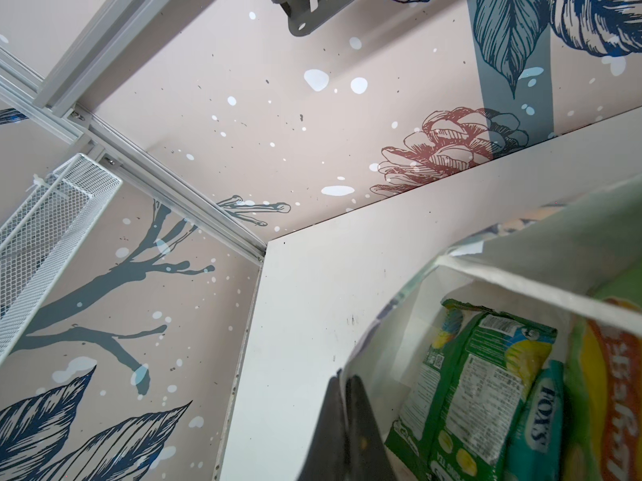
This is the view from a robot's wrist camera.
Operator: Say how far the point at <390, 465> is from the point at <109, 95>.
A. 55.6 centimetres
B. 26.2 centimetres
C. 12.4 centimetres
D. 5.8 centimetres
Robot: A
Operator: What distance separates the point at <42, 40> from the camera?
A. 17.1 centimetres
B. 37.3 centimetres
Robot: B
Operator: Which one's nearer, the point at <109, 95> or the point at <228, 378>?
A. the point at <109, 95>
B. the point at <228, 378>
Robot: A
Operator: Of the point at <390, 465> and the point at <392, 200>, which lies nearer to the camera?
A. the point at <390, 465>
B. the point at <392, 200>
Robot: A
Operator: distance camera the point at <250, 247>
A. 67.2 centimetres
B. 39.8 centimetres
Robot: A
